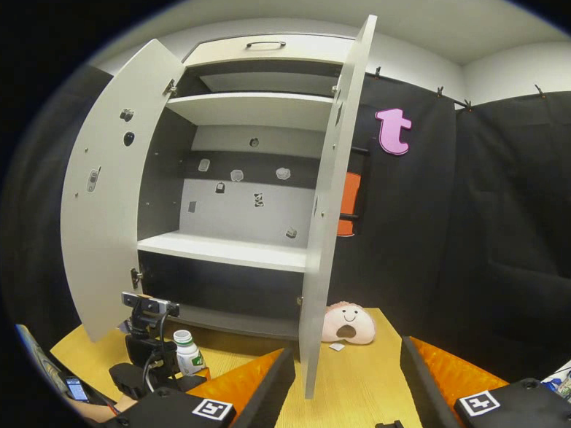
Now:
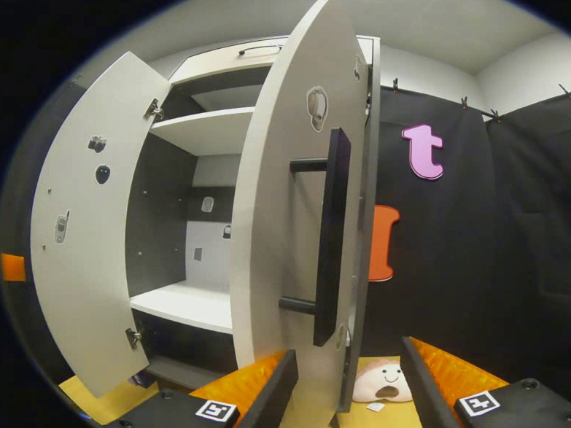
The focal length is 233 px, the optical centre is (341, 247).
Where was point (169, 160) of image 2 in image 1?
[176, 128]
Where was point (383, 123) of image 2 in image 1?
[361, 105]
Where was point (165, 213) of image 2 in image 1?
[168, 171]
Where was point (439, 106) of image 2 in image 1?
[415, 93]
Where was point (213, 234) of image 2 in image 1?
[206, 190]
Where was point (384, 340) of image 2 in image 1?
[345, 287]
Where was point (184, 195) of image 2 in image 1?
[184, 157]
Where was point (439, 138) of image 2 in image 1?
[409, 120]
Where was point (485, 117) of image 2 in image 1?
[457, 105]
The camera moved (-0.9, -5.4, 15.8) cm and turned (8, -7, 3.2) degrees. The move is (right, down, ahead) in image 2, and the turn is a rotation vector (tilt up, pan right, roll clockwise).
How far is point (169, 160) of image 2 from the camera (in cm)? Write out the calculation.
Match in image 1: (176, 128)
Lens distortion: too large to triangulate
Depth by eye ≈ 46.7 cm
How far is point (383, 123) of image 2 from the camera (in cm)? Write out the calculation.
Match in image 1: (361, 105)
Lens distortion: too large to triangulate
Depth by eye ≈ 86.9 cm
